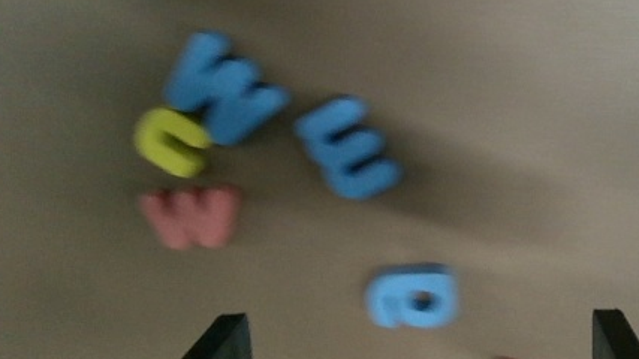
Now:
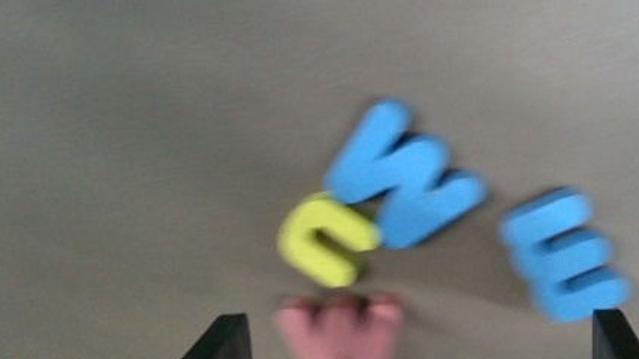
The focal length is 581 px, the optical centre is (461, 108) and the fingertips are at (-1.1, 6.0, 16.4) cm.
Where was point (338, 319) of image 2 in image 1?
[185, 202]
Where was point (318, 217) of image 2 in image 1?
[162, 122]
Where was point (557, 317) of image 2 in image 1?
[344, 193]
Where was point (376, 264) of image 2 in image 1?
[213, 159]
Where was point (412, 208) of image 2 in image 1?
[232, 114]
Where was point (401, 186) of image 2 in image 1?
[221, 97]
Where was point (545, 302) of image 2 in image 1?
[334, 182]
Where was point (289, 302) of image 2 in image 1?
[145, 190]
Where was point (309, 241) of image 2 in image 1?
[157, 140]
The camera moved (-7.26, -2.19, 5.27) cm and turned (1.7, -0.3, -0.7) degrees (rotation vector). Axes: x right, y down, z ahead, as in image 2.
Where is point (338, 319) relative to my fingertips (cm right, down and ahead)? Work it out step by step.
Same point in image 1: (185, 202)
Lens distortion: small
Without the rotation = (185, 202) rotated by (-1.7, 0.3, 0.7) degrees = (186, 216)
Disparity in x = 186 - 338 = -152 px
Pixels from centre = 186 - 461 = -275 px
Depth = (focal length * move right - pixels from centre * move ahead) / disparity = (581 * (-7.26) - (-275) * 5.27) / (-152) = (-4218.06 - (-1449.25)) / (-152) = -2768.81 / (-152) = 18.2 cm
Right of the camera = (x - centre x) * depth / focal length = (338 - 461) * 18.2 / 581 = -3.9 cm
Down from the camera = (y - centre y) * depth / focal length = (319 - 108) * 18.2 / 581 = 6.6 cm
Offset = (right, down, depth) - fingertips = (-3.9, 6.6, 18.2) - (-1.1, 6.0, 16.4) = (-2.8, 0.6, 1.8) cm
Between the fingers? no
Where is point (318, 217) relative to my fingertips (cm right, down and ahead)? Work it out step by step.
Same point in image 1: (162, 122)
Lens distortion: small
Without the rotation = (162, 122) rotated by (-1.7, 0.3, 0.7) degrees = (165, 136)
Disparity in x = 165 - 318 = -153 px
Pixels from centre = 165 - 461 = -296 px
Depth = (focal length * move right - pixels from centre * move ahead) / disparity = (581 * (-7.26) - (-296) * 5.27) / (-153) = (-4218.06 - (-1559.92)) / (-153) = -2658.14 / (-153) = 17.4 cm
Right of the camera = (x - centre x) * depth / focal length = (318 - 461) * 17.4 / 581 = -4.3 cm
Down from the camera = (y - centre y) * depth / focal length = (217 - 108) * 17.4 / 581 = 3.3 cm
Offset = (right, down, depth) - fingertips = (-4.3, 3.3, 17.4) - (-1.1, 6.0, 16.4) = (-3.2, -2.7, 1.0) cm
Between the fingers? no
